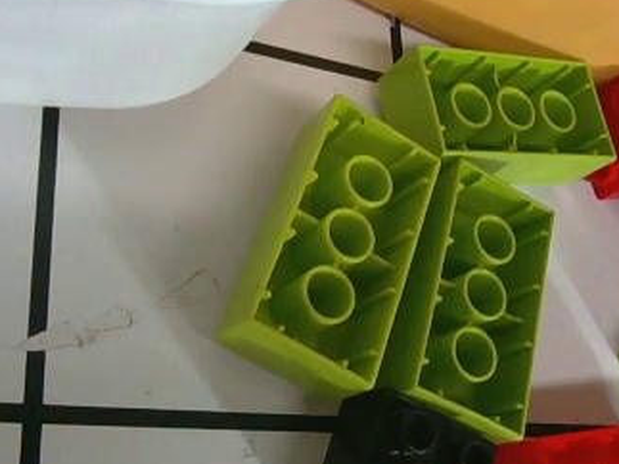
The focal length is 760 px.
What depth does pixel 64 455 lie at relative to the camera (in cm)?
14.7

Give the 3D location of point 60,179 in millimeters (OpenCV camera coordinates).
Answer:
(-56, -12, 167)

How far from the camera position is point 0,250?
0.155 metres

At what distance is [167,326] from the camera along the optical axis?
0.548 ft

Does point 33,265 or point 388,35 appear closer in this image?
point 33,265

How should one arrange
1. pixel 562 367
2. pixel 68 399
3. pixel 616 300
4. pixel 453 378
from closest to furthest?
pixel 68 399
pixel 453 378
pixel 562 367
pixel 616 300

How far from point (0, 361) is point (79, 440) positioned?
0.074 ft

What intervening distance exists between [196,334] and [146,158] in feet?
0.144

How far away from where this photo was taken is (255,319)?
16.2 centimetres

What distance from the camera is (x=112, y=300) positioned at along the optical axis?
6.42 inches

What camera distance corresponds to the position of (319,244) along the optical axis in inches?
6.74

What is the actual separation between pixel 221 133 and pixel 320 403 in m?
0.071

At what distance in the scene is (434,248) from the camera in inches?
7.23

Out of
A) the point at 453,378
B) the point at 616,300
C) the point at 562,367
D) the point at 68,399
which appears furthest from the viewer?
the point at 616,300

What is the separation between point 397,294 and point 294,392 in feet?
0.109

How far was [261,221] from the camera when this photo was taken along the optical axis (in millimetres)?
189

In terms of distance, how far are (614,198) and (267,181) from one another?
0.414 feet

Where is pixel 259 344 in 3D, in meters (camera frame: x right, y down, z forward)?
(-0.011, 0.024, 0.160)

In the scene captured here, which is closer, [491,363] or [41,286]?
[41,286]

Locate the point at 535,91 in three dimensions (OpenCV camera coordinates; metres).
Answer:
(0.067, -0.042, 0.236)

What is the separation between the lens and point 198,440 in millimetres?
161

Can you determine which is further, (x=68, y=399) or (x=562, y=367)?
(x=562, y=367)

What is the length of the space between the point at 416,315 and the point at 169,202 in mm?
63
